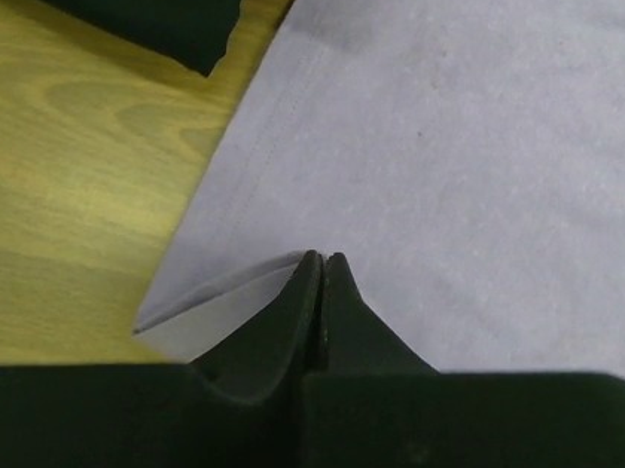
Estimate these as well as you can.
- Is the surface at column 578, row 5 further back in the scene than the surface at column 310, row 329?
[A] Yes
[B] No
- [A] Yes
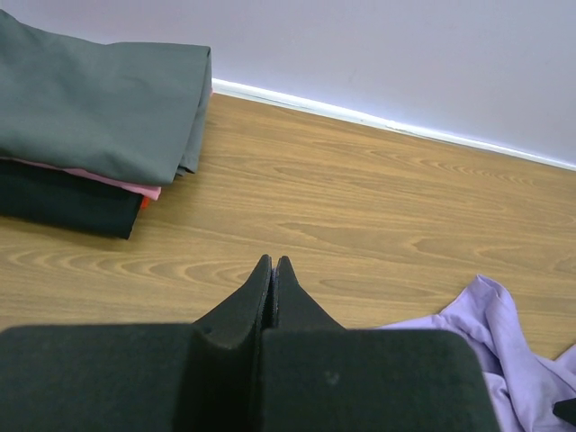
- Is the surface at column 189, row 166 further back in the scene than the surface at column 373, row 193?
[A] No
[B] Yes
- [A] No
